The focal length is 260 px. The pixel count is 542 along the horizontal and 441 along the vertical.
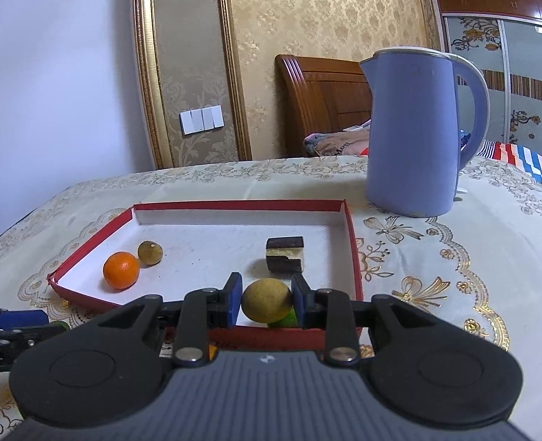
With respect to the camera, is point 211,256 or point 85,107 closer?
point 211,256

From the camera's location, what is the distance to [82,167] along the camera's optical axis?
0.812 m

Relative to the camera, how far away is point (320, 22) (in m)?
1.150

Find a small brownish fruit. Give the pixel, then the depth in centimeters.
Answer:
(150, 252), 27.9 centimeters

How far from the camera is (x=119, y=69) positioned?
76.9 cm

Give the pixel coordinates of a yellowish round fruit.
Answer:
(267,300)

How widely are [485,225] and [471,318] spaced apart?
0.188 meters

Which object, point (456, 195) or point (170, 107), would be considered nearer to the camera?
point (456, 195)

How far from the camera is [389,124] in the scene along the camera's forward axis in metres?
0.313

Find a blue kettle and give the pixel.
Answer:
[414, 131]

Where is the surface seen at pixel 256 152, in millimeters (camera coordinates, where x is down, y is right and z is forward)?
(-312, -66, 1187)

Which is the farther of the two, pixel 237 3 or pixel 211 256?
pixel 237 3

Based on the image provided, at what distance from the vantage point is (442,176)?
30.2 centimetres

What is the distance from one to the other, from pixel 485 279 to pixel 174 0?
120.8cm

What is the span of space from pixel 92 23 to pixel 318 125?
1123 millimetres

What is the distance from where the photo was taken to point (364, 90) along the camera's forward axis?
1.364 meters

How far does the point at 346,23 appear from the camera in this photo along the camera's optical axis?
4.107ft

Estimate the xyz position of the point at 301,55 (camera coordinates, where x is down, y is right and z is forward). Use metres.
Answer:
(-0.852, 0.161, 1.163)

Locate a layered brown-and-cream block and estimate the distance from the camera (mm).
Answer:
(285, 255), 240 mm

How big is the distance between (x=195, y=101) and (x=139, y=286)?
866 mm

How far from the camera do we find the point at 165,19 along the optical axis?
2.374 ft
